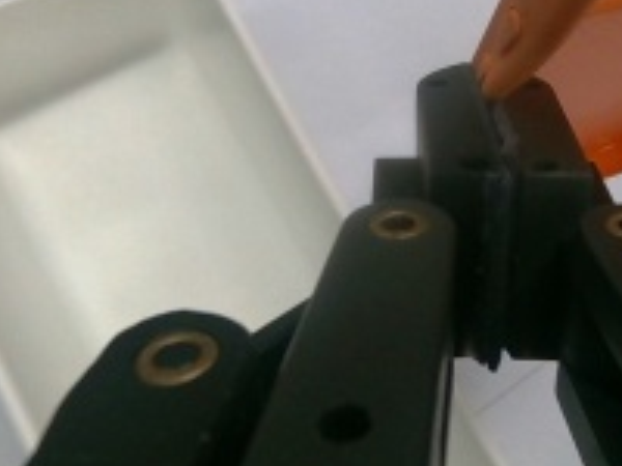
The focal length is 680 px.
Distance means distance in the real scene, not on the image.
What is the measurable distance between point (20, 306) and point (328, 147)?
0.418ft

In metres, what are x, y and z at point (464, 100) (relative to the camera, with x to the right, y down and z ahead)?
(0.025, -0.022, 0.108)

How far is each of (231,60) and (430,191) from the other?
21.0 centimetres

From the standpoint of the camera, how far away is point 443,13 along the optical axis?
31.0 cm

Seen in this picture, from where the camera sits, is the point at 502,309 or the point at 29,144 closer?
the point at 502,309

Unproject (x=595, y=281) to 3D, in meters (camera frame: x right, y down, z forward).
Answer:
(0.032, 0.006, 0.072)

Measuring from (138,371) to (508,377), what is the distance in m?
0.234

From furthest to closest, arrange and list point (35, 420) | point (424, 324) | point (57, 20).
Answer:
point (57, 20), point (35, 420), point (424, 324)

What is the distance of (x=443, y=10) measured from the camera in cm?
31.0

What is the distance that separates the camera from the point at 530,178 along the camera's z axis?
8.3 centimetres

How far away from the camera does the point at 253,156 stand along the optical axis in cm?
28.7

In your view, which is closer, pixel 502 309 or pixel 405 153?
pixel 502 309

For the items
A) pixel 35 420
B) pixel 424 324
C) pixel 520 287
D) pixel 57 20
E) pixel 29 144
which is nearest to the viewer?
pixel 424 324

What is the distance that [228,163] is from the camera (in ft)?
0.939

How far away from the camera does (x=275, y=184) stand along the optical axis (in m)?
0.285

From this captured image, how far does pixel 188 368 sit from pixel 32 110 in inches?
9.77

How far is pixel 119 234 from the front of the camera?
0.278 metres

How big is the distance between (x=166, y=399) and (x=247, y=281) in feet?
0.703

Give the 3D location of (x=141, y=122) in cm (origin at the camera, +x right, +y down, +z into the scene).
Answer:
(-6.7, -4.6, 28.9)

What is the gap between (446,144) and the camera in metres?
0.096

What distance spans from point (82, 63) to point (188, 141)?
1.99 inches

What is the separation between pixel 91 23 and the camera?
269 mm
